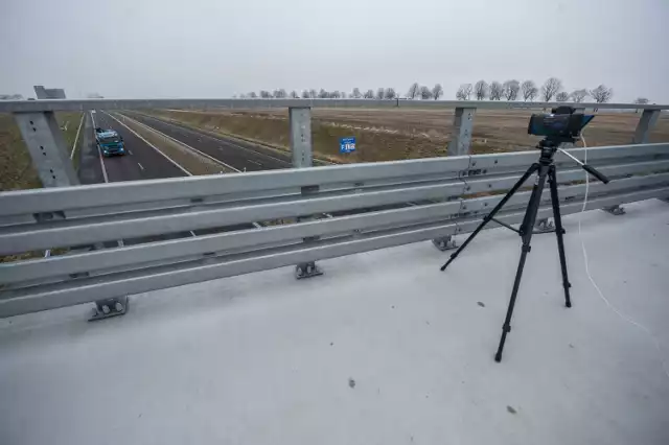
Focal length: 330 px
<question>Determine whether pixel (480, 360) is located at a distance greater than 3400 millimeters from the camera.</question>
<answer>no</answer>
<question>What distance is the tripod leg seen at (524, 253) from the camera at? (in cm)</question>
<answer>approximately 162.3 centimeters</answer>
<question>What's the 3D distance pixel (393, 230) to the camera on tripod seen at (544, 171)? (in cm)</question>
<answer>approximately 91.9 centimeters</answer>
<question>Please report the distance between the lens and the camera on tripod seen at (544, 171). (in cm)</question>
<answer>approximately 170.0 centimeters</answer>
